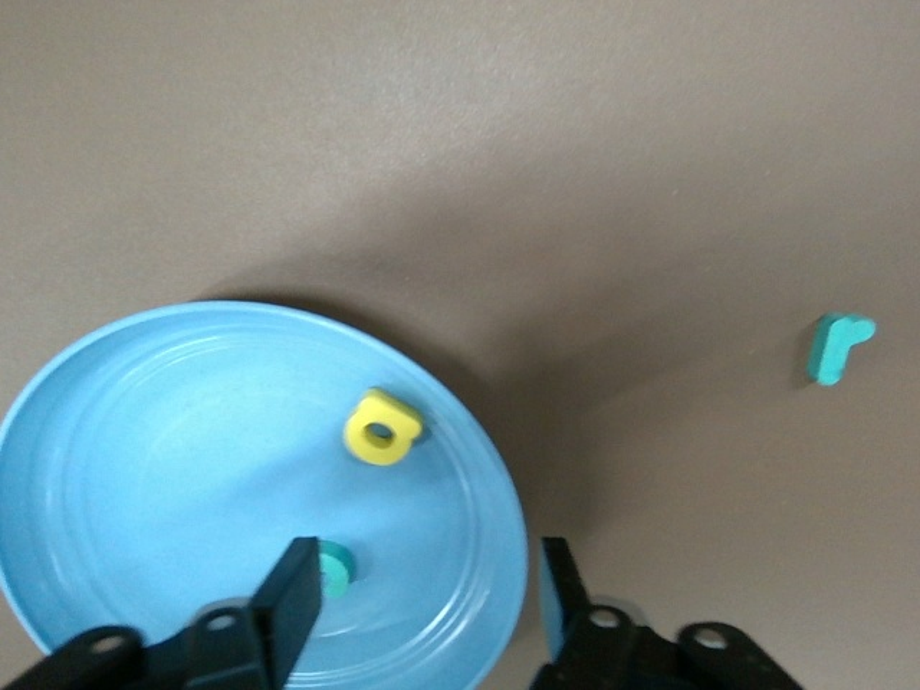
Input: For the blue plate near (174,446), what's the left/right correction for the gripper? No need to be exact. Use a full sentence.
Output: The left/right displacement of the blue plate relative to the tool tip is 99 millimeters to the left.
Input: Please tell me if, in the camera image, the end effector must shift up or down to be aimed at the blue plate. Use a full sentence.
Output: To be aimed dead at the blue plate, I should move in my camera view up.
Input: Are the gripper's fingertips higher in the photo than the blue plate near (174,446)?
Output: No.
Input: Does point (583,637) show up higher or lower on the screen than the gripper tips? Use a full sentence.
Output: In the picture, point (583,637) appears lower than the gripper tips.
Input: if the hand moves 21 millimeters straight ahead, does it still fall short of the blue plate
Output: yes
